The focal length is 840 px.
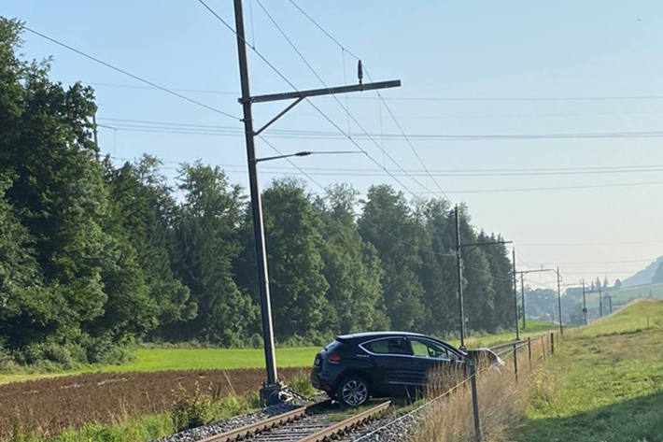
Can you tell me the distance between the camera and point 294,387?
78.2ft

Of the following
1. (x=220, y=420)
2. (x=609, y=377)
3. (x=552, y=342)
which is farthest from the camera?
(x=552, y=342)

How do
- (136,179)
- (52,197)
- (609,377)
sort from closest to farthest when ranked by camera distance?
(609,377), (52,197), (136,179)

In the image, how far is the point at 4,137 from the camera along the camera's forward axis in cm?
5172

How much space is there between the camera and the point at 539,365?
87.2 ft

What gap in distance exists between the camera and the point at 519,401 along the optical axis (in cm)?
1681

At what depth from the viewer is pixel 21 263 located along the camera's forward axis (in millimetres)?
50438

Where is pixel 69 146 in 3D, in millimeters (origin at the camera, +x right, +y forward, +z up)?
(-17107, 55062, 4879)

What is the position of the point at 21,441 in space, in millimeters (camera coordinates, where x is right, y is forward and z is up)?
(-5547, 15062, -3937)

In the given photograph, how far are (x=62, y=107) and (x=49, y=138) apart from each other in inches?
117

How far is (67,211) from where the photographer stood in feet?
178

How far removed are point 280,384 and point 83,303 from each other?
36.1m

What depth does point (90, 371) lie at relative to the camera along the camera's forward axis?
174 feet

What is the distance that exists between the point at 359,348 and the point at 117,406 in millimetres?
7832

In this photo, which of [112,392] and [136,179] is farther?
[136,179]

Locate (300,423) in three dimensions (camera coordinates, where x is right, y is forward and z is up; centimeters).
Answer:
(-66, 1769, -425)

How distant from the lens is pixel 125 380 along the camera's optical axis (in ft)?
123

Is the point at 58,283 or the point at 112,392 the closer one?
the point at 112,392

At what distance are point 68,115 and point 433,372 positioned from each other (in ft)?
138

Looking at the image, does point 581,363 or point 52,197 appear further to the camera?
point 52,197

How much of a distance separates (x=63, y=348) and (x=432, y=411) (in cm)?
4665

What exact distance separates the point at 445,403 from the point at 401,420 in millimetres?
2258

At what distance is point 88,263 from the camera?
57.5 meters
